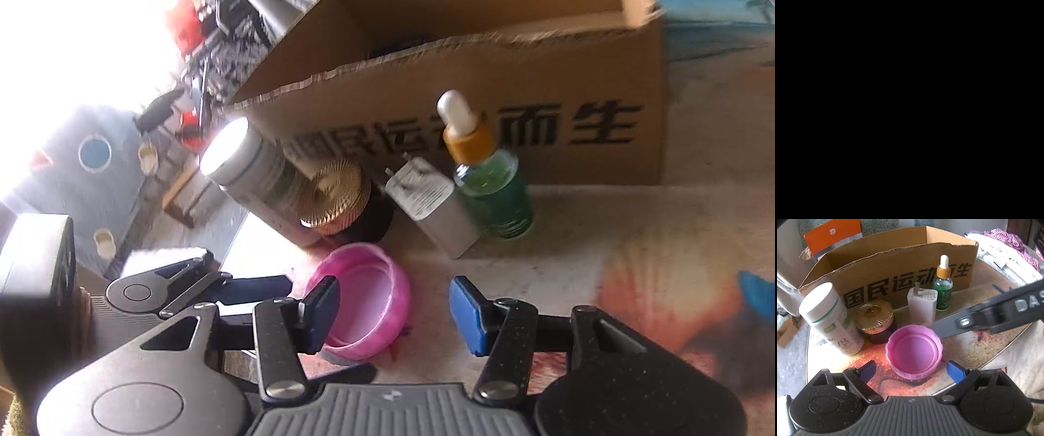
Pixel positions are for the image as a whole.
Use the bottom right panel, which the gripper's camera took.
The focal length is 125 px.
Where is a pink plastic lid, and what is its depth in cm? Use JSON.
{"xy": [914, 352], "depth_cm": 15.8}
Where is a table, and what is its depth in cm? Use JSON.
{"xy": [968, 352], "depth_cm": 17.4}
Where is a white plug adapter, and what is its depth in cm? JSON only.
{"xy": [922, 306], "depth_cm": 18.4}
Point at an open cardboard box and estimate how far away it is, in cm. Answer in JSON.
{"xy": [893, 274], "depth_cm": 17.0}
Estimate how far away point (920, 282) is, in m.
0.200
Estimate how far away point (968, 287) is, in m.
0.255
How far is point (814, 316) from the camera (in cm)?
10.4
